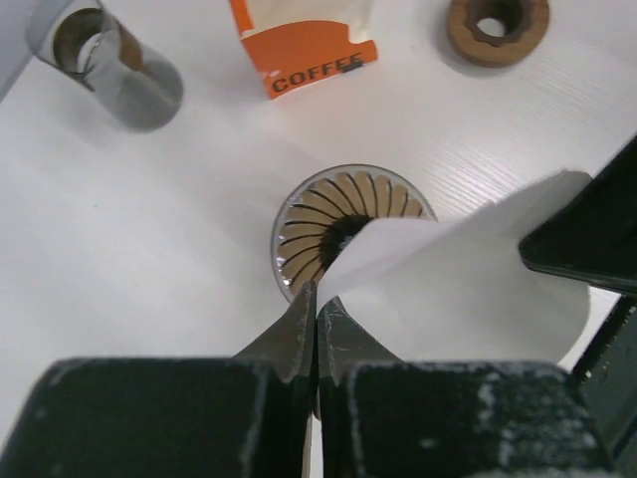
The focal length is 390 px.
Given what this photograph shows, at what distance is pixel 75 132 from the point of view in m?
0.45

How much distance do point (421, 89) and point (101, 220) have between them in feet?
1.27

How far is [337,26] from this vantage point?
33.5 cm

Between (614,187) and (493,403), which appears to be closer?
(493,403)

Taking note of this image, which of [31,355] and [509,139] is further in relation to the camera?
[31,355]

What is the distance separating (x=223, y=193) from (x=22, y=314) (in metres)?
0.27

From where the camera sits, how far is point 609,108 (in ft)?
1.29

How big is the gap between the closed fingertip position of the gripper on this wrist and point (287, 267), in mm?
113

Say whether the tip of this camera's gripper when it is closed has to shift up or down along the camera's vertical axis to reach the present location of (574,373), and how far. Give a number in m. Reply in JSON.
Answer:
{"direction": "down", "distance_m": 0.113}

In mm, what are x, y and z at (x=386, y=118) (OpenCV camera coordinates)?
(70, -133, 417)

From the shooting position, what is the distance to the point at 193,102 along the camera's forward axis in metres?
0.44

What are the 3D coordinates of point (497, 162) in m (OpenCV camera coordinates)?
(0.182, -0.082, 0.402)

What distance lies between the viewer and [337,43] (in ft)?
1.19

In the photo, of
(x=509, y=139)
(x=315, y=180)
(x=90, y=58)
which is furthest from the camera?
(x=509, y=139)

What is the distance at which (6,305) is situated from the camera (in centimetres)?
44.7

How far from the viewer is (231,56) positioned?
0.44 metres

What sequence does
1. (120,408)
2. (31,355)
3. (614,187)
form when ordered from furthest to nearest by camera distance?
(31,355) → (614,187) → (120,408)

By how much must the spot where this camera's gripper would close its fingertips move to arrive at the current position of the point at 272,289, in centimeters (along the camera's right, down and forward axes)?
(-5.1, 3.3, 26.6)

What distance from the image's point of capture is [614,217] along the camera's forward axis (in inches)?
5.22

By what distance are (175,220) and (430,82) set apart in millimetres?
317

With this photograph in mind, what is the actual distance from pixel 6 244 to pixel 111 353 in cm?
18.4

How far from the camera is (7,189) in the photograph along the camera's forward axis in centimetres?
45.8

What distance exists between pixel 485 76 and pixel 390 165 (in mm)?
138

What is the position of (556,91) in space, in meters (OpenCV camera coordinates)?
(0.245, -0.157, 0.401)

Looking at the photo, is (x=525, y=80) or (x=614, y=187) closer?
(x=614, y=187)

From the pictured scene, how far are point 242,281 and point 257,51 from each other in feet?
0.74

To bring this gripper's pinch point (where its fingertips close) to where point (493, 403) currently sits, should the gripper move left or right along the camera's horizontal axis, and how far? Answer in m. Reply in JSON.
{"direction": "right", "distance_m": 0.016}
